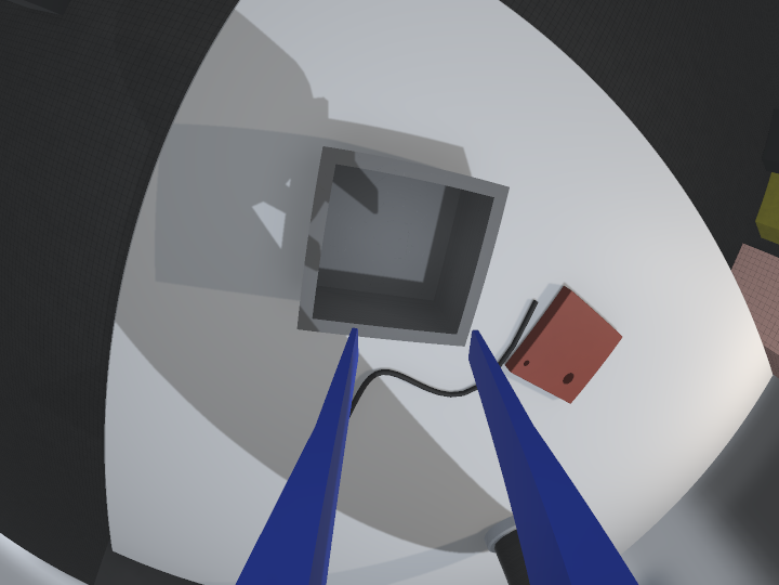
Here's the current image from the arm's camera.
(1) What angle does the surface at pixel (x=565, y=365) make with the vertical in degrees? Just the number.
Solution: 90
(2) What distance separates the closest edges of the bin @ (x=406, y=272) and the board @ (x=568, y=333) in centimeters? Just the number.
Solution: 9
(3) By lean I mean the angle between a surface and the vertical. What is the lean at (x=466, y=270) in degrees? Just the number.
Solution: 0
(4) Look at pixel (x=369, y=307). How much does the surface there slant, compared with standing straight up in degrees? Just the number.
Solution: 0
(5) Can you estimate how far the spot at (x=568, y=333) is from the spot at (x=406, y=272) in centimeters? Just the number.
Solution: 16
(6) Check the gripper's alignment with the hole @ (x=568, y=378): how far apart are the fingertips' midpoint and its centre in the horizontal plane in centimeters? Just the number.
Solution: 22
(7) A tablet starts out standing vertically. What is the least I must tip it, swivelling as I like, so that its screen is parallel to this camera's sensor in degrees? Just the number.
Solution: 66
